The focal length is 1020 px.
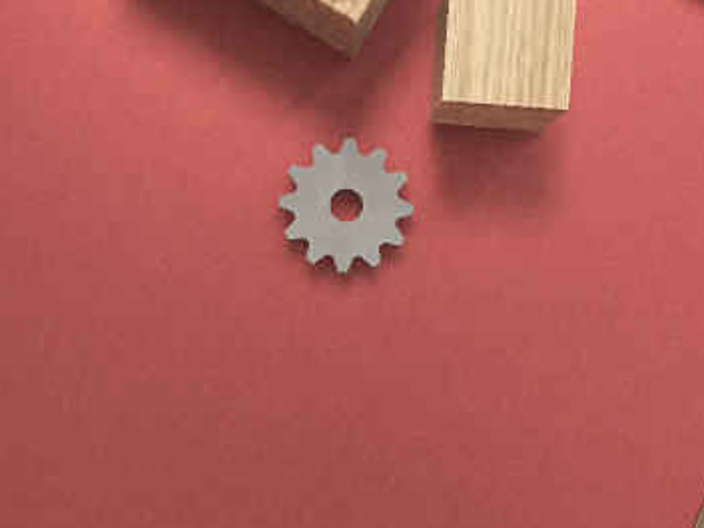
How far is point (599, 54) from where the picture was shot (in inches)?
17.24

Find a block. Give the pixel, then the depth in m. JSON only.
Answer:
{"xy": [503, 52], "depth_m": 0.388}

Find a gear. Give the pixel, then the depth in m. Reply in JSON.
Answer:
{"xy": [357, 182], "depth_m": 0.423}

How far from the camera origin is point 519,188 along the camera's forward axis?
43.5 cm

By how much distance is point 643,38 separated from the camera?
439 mm

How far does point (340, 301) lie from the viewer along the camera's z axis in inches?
16.97
